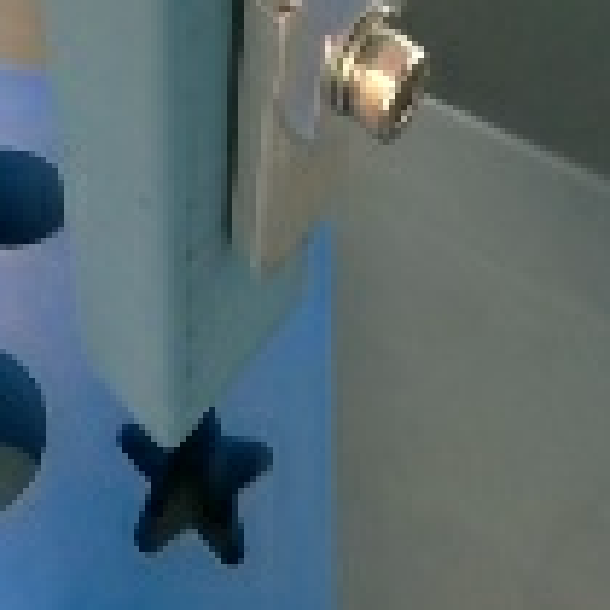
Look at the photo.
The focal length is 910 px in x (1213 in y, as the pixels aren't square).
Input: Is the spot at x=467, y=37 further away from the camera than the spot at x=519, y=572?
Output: yes
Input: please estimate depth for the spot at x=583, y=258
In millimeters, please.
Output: 395
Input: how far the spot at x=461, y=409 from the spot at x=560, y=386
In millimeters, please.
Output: 41
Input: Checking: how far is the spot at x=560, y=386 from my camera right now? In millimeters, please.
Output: 366
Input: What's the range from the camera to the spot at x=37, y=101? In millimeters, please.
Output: 313
